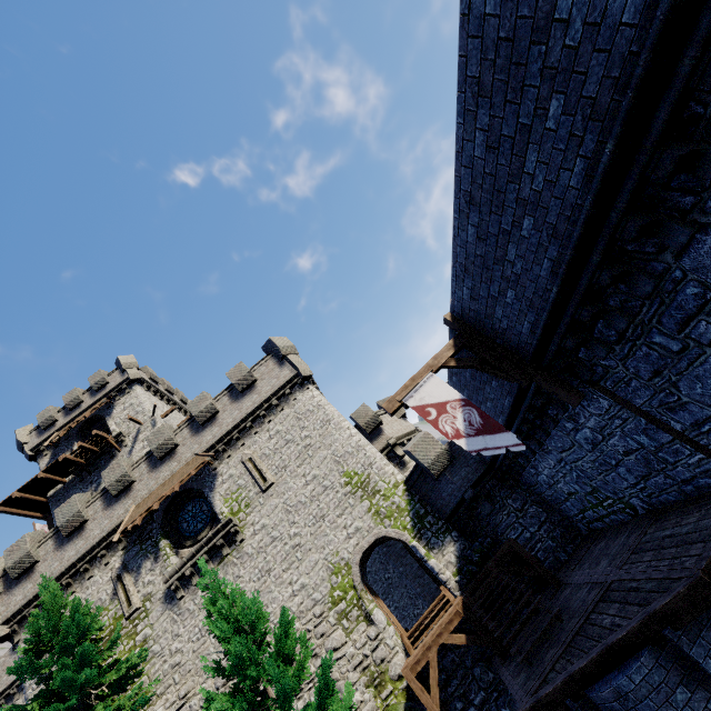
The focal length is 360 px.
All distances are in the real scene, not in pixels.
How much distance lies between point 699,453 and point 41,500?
1542 inches

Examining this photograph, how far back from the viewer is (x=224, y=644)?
8.76 metres

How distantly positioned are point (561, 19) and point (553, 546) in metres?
17.1

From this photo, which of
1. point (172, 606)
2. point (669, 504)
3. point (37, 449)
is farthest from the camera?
point (37, 449)

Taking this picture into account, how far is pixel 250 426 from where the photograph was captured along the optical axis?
21.5m

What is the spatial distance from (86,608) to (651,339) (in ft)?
72.4

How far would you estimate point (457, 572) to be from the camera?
613 inches

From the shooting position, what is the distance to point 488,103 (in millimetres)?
5457

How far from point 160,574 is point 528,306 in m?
21.2

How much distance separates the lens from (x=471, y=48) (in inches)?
201

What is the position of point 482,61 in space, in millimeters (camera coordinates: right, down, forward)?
(1830, -4226, 5113)

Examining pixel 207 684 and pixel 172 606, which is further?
pixel 172 606

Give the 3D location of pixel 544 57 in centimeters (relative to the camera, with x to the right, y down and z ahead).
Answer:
(241, -379, 452)

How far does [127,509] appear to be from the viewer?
2005cm

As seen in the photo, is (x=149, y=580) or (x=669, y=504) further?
(x=149, y=580)

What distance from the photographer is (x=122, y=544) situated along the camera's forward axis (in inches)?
760

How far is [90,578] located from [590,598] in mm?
22877

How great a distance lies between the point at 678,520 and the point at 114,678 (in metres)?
19.3

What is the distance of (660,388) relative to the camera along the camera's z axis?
23.5ft

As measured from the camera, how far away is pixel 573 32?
4.15 metres

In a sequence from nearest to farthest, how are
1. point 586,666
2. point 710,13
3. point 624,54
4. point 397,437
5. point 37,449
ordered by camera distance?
point 710,13 < point 624,54 < point 586,666 < point 397,437 < point 37,449

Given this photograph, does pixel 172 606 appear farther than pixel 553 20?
Yes

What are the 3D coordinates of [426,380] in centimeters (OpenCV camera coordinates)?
(181, 64, 913)
